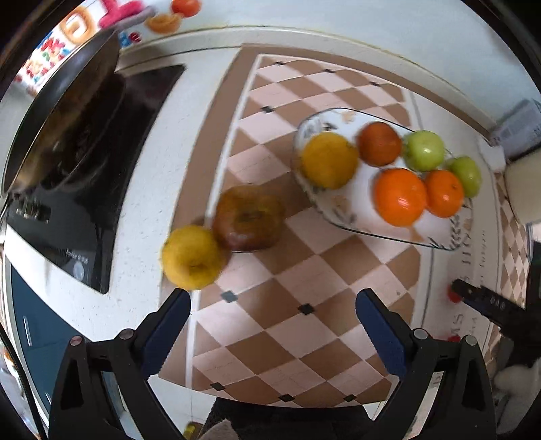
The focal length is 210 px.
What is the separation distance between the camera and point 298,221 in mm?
227

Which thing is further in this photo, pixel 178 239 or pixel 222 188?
pixel 222 188

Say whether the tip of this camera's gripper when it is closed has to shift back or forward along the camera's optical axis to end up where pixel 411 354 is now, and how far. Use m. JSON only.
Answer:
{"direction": "back", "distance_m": 0.076}

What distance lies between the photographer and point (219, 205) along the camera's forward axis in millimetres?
177

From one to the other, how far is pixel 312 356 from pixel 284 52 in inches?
18.66

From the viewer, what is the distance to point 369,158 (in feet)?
0.674

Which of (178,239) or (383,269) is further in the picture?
(383,269)

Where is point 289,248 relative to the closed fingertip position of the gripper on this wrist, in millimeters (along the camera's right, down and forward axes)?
(19, -15, 92)

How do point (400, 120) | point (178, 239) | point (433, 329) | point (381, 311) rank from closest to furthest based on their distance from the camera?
point (381, 311)
point (178, 239)
point (433, 329)
point (400, 120)

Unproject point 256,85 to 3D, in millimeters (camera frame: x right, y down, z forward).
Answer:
(-25, -220, 260)

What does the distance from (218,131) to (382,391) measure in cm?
42.1

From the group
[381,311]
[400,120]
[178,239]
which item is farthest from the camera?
[400,120]

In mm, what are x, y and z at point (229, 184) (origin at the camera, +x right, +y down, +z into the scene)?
(-50, -53, 234)

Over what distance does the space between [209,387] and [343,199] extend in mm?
280

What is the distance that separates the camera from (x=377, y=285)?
215 millimetres

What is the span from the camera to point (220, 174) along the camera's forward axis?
0.775ft

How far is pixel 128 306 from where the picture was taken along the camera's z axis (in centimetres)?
21.0

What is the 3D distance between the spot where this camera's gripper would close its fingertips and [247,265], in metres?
0.093

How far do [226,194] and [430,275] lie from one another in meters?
0.274

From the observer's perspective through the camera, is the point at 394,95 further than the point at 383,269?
Yes

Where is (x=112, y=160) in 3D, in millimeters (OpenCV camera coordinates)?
(-248, -108, 237)

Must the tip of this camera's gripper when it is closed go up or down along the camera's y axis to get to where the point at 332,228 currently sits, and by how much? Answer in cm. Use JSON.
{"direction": "up", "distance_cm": 3.6}

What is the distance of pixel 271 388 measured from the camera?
0.196m

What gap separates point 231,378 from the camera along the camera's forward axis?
0.198 m

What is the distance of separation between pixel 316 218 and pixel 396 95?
11.34 inches

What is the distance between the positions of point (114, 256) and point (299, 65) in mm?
411

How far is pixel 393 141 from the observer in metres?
0.181
